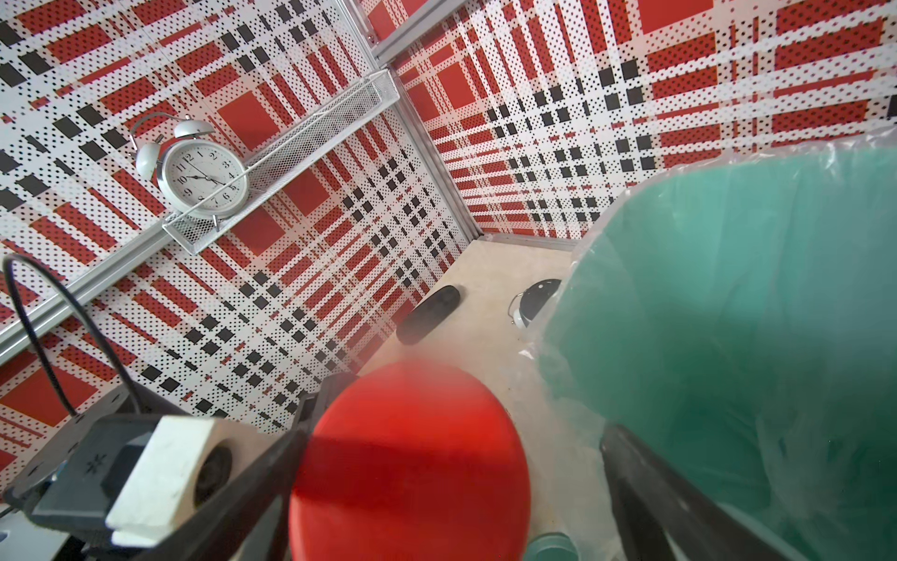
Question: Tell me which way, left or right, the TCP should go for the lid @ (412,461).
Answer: left

